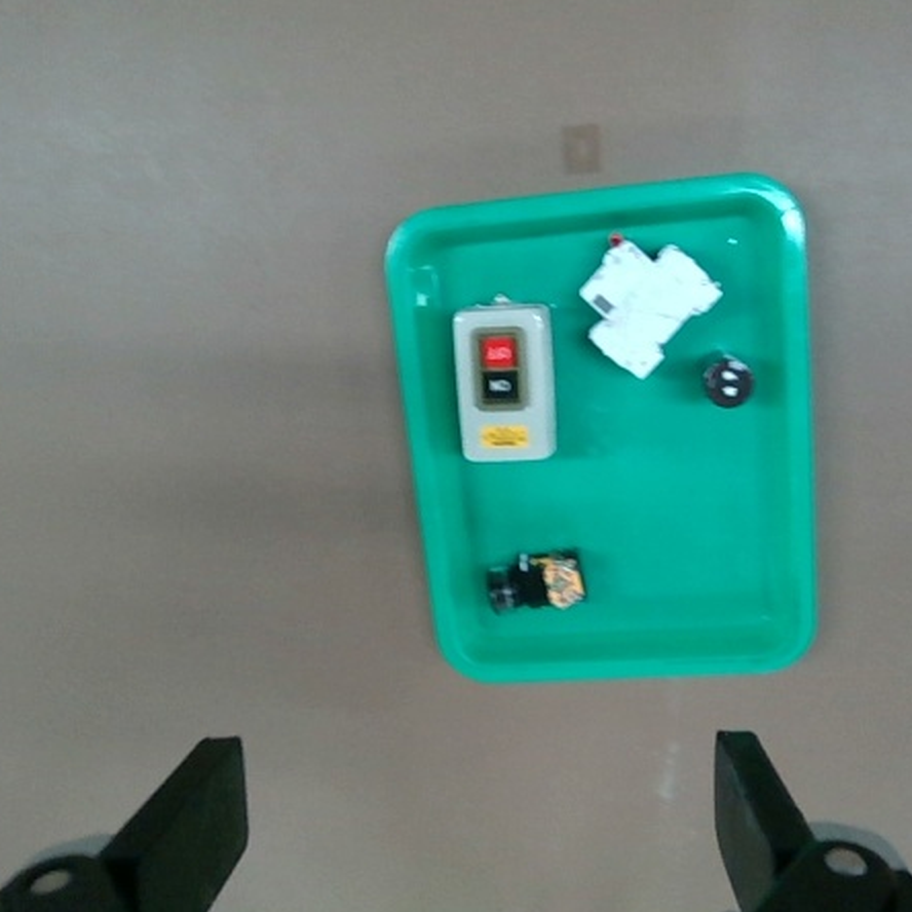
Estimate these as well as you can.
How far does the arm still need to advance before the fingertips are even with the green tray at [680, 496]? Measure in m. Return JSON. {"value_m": 0.394}
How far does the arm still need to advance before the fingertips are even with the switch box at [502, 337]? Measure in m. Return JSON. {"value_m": 0.342}
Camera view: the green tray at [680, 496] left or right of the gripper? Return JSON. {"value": "right"}
